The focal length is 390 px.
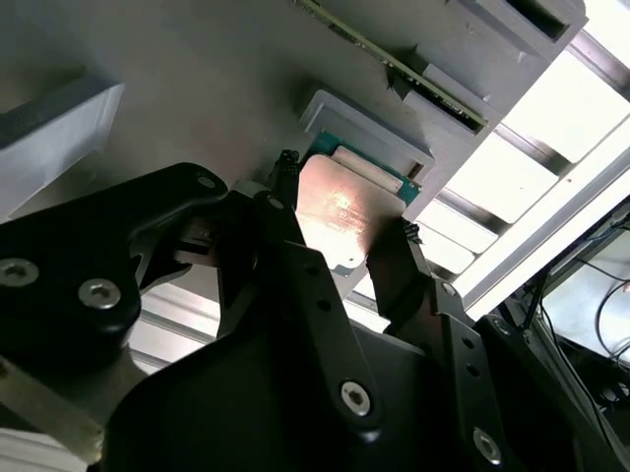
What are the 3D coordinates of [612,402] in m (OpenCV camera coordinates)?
(1.251, 0.705, 1.614)

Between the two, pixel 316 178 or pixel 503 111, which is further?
pixel 503 111

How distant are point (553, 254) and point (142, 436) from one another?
223 millimetres

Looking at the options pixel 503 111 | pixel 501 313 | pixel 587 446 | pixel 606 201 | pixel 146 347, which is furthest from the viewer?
pixel 501 313

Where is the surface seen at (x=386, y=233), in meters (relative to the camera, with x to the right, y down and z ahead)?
(0.028, 0.000, 0.153)

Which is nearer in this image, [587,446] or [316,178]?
[587,446]

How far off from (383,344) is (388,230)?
0.235ft

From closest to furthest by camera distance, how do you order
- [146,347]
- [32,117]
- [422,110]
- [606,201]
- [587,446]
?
[587,446] → [32,117] → [422,110] → [606,201] → [146,347]

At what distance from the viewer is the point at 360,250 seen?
158 millimetres

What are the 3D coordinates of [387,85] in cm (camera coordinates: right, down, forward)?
(3.0, -6.0, 15.5)

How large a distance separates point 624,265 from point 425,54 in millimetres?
1309

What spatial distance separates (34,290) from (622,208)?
3.719 ft

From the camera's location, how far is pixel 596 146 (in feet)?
0.580

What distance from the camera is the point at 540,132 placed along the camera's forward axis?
0.173 meters

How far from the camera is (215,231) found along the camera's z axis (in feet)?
0.348

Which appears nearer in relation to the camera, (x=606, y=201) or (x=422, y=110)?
(x=422, y=110)

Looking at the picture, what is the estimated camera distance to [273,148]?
17.1cm

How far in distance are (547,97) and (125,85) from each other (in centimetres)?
17.6

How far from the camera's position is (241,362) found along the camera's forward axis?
0.225 feet

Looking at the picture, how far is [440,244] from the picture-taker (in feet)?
0.686

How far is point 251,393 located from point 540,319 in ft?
4.501

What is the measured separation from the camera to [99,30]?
0.146 m

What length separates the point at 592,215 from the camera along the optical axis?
198 mm
